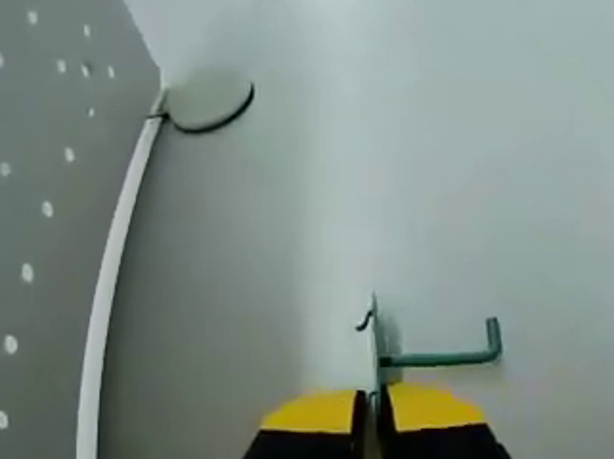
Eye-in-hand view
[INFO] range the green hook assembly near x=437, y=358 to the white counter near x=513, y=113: 122 millimeters
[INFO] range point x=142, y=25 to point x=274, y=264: 265 millimeters
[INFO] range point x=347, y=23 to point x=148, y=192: 157 millimeters
